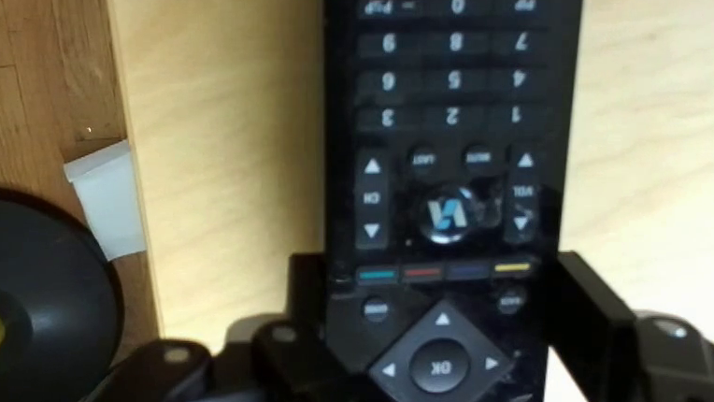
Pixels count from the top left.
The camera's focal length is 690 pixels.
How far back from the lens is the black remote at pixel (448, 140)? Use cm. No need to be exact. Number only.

15

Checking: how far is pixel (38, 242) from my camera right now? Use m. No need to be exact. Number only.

0.88

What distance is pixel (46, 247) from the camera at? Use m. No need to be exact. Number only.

0.88

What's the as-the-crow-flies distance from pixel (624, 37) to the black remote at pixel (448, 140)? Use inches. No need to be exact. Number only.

3

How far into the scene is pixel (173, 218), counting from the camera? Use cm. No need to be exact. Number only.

18

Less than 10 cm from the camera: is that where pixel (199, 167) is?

no

